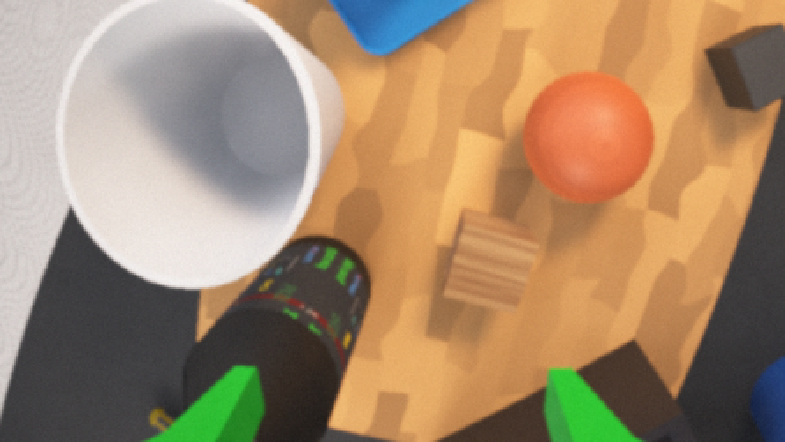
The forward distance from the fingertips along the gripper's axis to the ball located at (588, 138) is 10 cm.
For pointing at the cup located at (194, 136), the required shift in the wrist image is up.
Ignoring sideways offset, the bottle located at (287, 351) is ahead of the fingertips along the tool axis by 4 cm.
